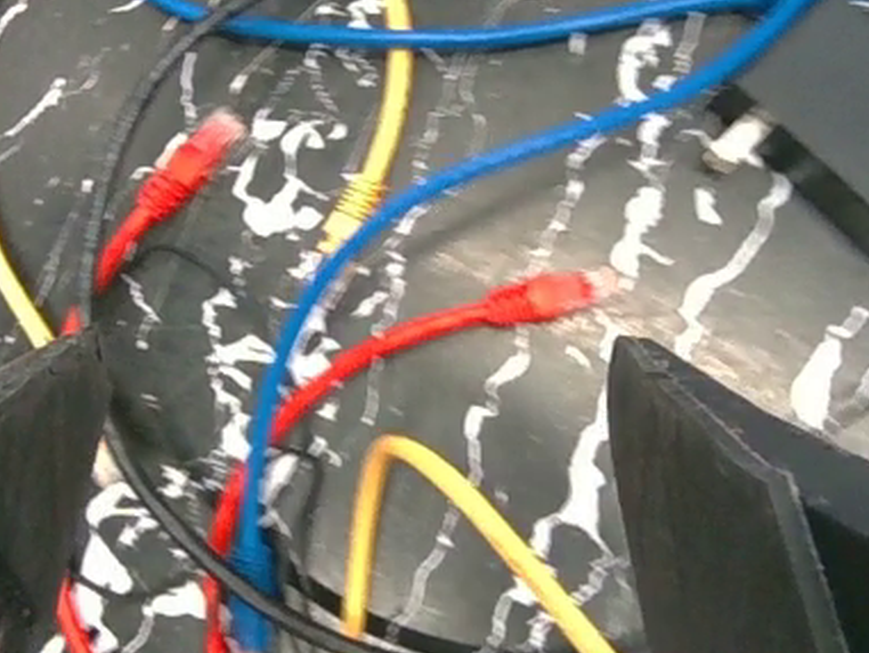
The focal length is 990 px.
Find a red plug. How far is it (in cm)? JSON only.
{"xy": [557, 293], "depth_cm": 30.7}
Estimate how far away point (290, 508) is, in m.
0.317
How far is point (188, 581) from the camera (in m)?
0.318
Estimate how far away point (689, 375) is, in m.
0.121
